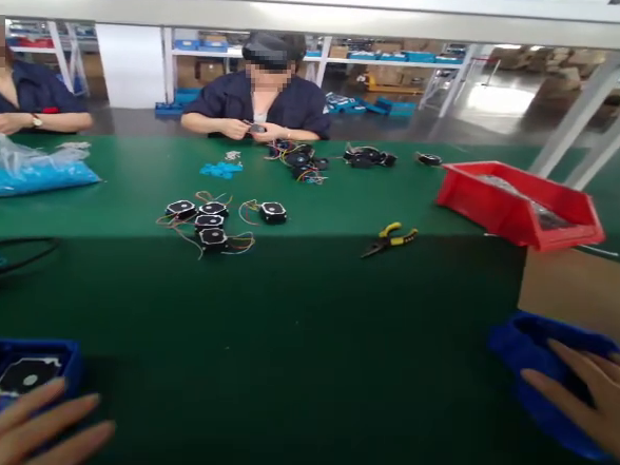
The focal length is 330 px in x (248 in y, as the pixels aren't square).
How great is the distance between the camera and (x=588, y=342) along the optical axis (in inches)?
18.41

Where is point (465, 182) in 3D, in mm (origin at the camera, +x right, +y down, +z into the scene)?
(312, -146, 742)

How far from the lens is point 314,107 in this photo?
1.070 meters

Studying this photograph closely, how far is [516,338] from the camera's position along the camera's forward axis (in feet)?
1.535

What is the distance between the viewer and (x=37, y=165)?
58.6cm

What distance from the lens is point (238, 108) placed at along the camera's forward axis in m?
1.021

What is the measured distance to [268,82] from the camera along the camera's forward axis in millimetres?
932

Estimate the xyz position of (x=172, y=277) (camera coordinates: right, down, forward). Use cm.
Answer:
(-21.2, 9.2, 50.4)

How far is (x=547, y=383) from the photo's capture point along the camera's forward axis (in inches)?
15.58

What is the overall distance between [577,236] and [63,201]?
1014 mm

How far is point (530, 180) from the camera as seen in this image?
2.649 feet

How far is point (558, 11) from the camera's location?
0.387m

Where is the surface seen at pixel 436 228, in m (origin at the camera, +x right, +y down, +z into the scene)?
(0.242, -0.019, 0.728)
